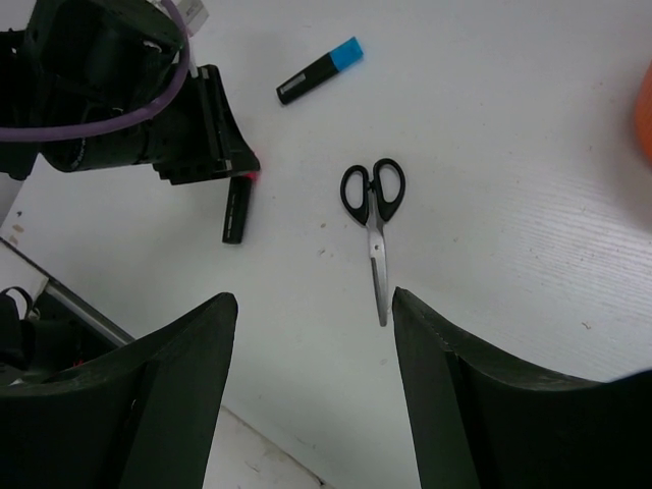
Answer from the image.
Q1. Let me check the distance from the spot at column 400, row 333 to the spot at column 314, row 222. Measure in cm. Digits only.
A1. 28.5

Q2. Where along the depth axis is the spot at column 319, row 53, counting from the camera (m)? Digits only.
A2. 0.462

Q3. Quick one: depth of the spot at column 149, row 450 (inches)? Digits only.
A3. 3.1

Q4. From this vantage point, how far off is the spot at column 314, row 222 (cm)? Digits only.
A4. 41.2

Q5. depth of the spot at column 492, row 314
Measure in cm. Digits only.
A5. 32.8

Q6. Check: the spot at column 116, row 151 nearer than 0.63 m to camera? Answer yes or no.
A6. yes

